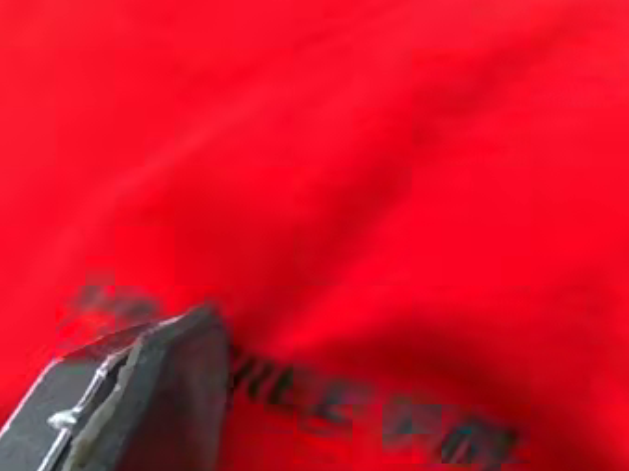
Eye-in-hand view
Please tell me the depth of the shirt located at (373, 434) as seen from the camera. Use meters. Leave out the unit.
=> 0.087
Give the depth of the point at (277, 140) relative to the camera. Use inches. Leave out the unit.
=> 4.0
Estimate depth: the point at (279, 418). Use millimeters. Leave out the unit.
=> 93
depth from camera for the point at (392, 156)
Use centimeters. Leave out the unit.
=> 9.5
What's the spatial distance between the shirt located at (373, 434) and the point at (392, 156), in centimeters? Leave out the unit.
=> 3.5
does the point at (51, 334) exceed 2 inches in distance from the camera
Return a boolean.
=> True
